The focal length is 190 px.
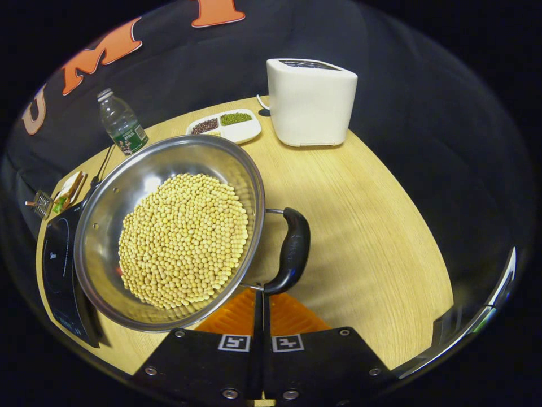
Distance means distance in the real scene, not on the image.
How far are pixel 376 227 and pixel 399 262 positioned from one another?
60mm

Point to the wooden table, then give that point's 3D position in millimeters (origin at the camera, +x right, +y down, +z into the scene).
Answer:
[367, 237], at (119, 46, 195)

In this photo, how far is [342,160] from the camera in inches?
11.03

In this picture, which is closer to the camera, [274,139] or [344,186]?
[344,186]

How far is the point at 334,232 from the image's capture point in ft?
0.669

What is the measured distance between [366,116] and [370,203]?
21.82 inches

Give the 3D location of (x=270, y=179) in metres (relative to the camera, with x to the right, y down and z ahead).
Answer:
(-0.001, -0.041, 0.266)

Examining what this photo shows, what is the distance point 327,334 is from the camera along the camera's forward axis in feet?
0.201

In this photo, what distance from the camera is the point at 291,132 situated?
0.871 ft

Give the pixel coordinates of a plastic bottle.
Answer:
(121,121)

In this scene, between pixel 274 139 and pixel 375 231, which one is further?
pixel 274 139

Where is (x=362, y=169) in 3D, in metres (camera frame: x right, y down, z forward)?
(0.151, -0.064, 0.266)

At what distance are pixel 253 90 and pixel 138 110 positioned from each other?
1.417 ft

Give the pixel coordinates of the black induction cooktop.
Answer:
[53,265]

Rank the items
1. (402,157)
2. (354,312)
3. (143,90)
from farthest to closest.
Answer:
1. (402,157)
2. (143,90)
3. (354,312)

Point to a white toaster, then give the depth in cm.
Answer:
[311, 102], 21.3 cm

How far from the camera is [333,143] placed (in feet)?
0.926

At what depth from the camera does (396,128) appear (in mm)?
479

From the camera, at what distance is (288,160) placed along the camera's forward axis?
11.32 inches

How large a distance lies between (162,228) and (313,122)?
271 mm

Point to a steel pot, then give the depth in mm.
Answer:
[125,187], 213 mm

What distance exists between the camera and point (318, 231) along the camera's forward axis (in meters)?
0.207

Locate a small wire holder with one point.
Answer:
(40, 202)
